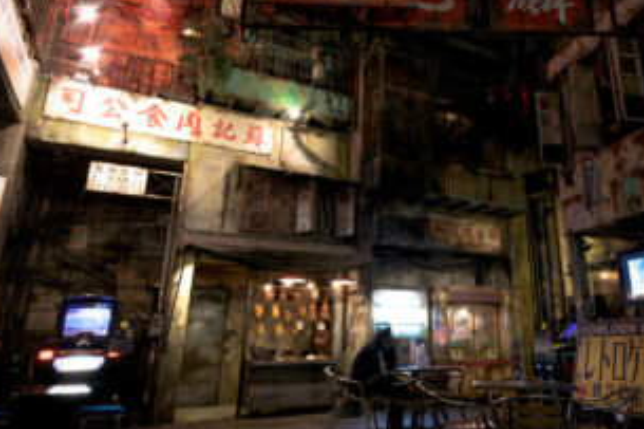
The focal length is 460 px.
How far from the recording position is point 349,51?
13.4m

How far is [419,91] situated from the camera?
1318 centimetres

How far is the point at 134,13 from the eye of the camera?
470 inches

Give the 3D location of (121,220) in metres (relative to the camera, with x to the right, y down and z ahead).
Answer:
(-4.88, 0.09, 12.77)

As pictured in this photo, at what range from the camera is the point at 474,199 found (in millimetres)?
13656

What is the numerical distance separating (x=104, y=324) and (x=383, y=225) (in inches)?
269

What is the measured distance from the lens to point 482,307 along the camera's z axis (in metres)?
13.8

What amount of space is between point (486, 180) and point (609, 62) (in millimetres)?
6781

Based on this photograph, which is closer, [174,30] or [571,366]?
[571,366]

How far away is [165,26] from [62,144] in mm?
3966

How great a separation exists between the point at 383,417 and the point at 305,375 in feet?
7.13

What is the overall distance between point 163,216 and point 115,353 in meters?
3.76

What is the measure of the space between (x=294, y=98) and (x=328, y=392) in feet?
24.8

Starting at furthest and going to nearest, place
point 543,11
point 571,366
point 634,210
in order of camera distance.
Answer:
point 571,366, point 634,210, point 543,11

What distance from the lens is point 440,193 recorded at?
13.2 metres

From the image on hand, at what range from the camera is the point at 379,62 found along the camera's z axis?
41.6 ft

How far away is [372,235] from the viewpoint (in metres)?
12.7

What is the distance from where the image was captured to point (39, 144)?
10406mm

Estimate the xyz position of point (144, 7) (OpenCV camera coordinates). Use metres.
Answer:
(-4.29, -5.21, 12.06)

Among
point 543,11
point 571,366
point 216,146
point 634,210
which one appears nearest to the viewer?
point 543,11

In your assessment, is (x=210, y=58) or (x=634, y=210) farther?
(x=210, y=58)

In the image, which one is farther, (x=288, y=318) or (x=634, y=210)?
(x=288, y=318)

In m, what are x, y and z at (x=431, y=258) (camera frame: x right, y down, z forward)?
(3.49, 1.35, 14.03)
